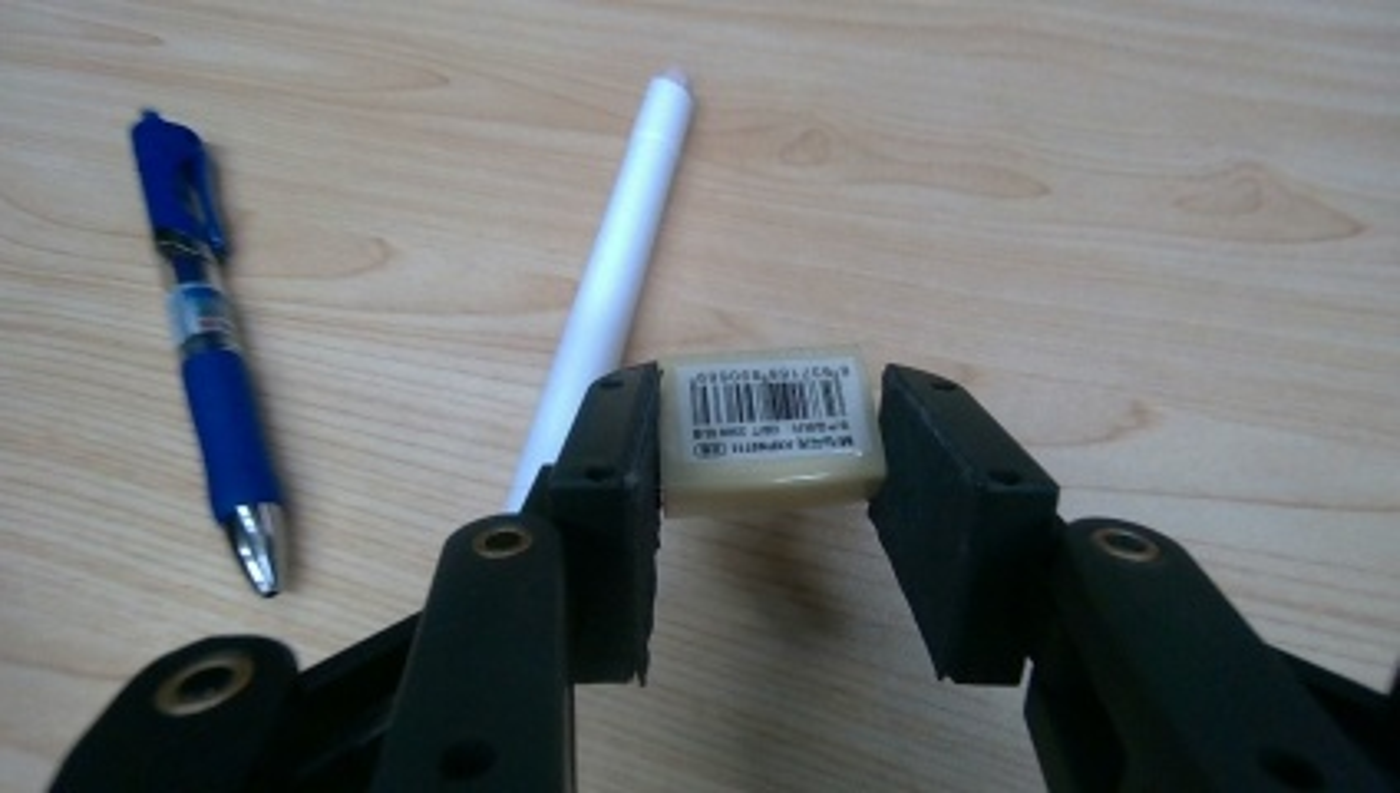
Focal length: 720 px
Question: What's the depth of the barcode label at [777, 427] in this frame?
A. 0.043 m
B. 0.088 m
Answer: B

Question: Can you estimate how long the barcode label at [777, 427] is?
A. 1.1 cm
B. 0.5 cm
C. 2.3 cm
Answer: C

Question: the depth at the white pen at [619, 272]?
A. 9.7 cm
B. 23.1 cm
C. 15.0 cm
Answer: C

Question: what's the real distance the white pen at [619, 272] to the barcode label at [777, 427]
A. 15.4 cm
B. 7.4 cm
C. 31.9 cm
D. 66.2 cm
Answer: B

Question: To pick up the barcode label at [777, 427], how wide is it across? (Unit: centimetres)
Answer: 1.3 cm

